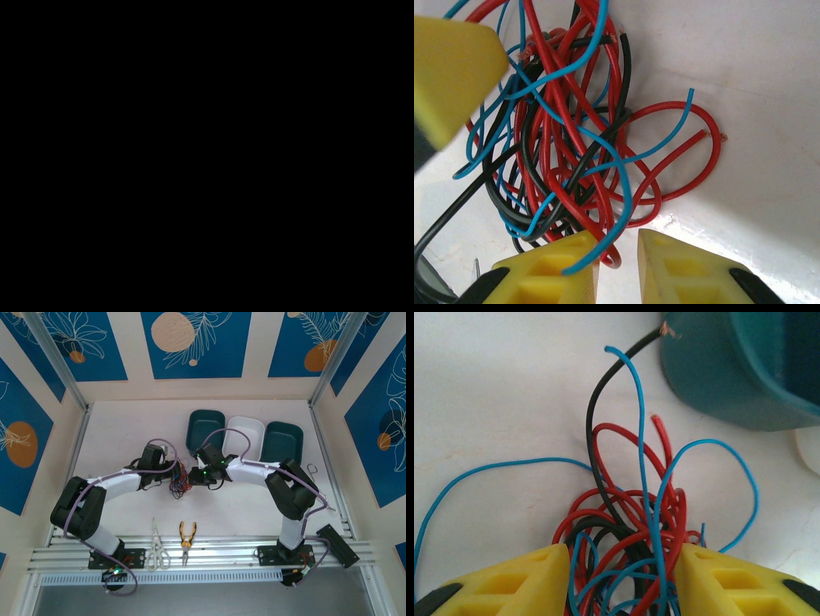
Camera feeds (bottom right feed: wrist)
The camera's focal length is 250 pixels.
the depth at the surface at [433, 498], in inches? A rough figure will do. 4 inches, roughly.
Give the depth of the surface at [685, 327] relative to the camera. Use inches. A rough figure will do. Its depth is about 5 inches.
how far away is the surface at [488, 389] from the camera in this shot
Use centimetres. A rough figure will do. I'd say 12 centimetres.
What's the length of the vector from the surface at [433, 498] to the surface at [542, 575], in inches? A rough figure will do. ~3 inches
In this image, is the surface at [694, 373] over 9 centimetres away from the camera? yes
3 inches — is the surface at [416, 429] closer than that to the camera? no
